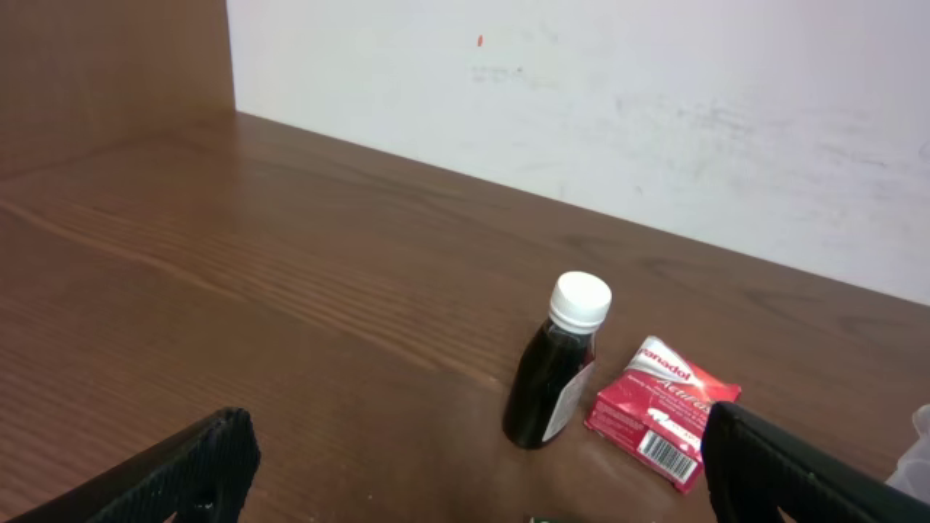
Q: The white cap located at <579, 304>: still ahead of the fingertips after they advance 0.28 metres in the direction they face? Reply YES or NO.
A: NO
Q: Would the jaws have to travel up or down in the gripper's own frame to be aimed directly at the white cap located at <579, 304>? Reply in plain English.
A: It's down in the gripper's frame.
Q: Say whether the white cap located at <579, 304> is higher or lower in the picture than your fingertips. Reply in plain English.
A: The white cap located at <579, 304> is higher in the picture.
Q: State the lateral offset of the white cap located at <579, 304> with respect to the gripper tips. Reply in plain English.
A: Best guess: 0.057 metres right.
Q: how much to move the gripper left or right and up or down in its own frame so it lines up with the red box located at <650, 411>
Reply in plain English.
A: Move 0.112 metres right and 0.135 metres down.
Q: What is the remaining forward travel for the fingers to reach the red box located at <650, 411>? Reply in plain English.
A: Around 0.146 metres to go.
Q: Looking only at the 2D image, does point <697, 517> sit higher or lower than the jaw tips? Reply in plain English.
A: Point <697, 517> is lower in the 2D image.
